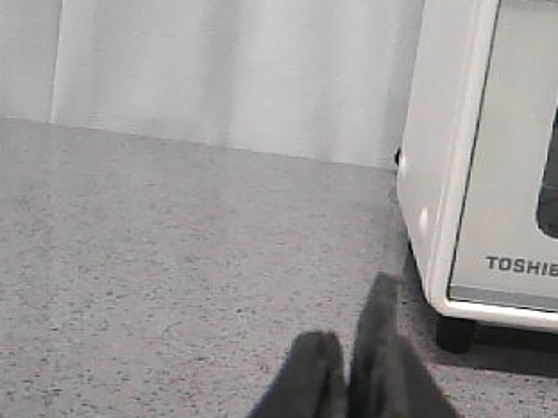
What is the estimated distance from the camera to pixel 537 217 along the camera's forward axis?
0.381 m

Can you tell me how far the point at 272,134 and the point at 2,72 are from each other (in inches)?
9.21

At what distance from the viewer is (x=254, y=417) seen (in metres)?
0.096

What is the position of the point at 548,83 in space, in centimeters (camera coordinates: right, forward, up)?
(11.4, 36.3, 5.4)

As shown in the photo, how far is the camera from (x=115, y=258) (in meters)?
0.496

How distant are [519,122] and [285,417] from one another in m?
0.299

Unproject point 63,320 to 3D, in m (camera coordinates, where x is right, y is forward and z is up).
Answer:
(-0.097, 0.411, -0.051)

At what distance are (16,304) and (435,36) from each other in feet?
0.825

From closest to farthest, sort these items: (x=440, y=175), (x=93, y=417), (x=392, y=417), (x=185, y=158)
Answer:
1. (x=392, y=417)
2. (x=93, y=417)
3. (x=440, y=175)
4. (x=185, y=158)

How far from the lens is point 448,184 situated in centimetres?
38.0

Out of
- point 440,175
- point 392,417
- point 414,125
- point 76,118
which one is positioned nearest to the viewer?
point 392,417

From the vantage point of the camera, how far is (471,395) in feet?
1.238

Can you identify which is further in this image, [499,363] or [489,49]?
[499,363]

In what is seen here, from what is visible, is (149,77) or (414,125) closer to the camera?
(414,125)

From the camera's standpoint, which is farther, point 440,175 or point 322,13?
point 322,13

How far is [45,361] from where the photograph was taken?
372 mm

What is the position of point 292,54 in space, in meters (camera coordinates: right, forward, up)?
(0.012, 0.754, 0.133)

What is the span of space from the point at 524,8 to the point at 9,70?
53.4 centimetres

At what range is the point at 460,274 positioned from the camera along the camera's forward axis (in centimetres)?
39.1

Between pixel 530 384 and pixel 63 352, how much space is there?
0.672 feet

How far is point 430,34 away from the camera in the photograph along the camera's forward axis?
0.486m

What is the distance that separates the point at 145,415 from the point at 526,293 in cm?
17.4

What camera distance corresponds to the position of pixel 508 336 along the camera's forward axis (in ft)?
1.405
